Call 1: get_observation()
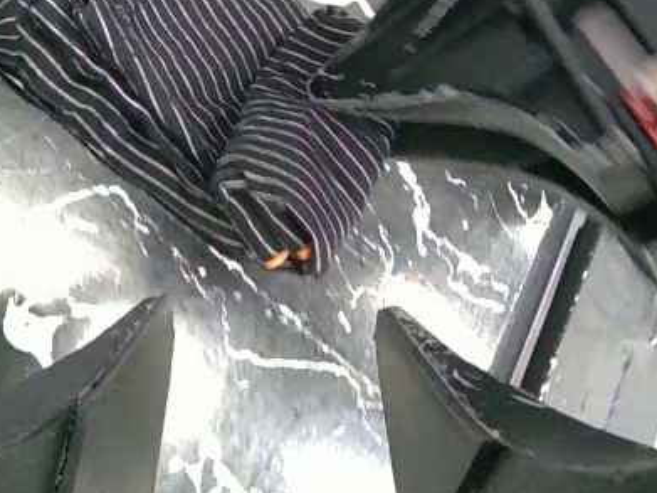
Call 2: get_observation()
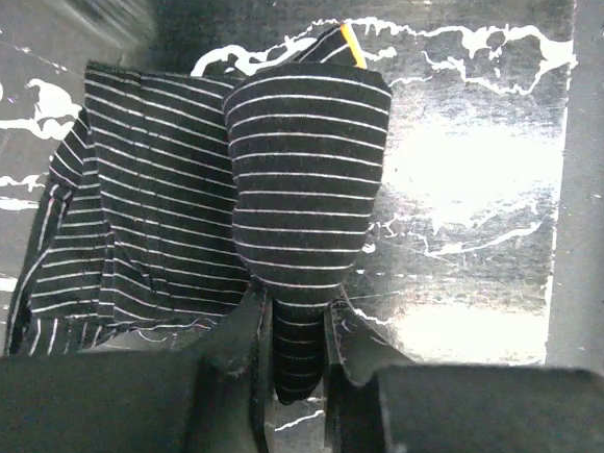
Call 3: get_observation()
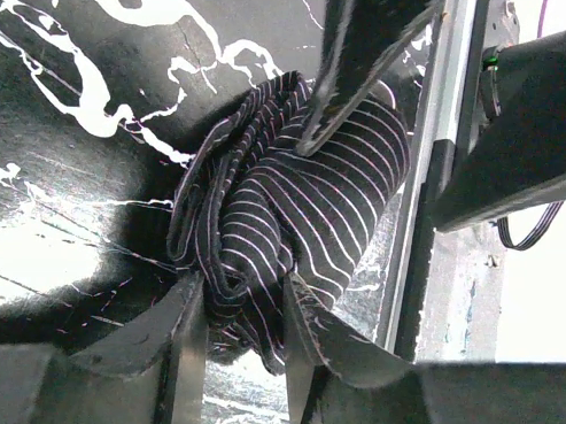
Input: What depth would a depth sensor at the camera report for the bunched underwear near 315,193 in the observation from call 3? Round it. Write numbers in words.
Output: fifteen centimetres
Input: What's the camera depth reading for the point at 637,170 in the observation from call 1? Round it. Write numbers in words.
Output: fifteen centimetres
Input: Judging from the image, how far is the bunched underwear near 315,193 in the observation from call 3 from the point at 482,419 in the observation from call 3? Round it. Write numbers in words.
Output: twelve centimetres
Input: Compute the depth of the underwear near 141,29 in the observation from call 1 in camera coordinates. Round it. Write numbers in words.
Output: twenty-one centimetres
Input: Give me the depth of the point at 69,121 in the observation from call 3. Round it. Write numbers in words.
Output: thirteen centimetres
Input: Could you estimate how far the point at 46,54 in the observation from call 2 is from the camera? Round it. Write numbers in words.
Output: seventeen centimetres
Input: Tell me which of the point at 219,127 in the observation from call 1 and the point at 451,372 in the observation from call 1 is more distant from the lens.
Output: the point at 219,127 in the observation from call 1
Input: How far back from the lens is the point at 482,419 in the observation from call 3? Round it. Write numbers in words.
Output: three centimetres
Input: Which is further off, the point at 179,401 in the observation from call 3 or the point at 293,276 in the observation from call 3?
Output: the point at 293,276 in the observation from call 3
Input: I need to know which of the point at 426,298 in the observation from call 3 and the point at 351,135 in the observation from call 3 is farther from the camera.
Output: the point at 426,298 in the observation from call 3
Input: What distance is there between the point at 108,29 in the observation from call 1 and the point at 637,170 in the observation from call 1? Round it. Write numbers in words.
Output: fifteen centimetres
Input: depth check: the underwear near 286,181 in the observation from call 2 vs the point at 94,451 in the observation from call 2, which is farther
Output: the underwear near 286,181 in the observation from call 2
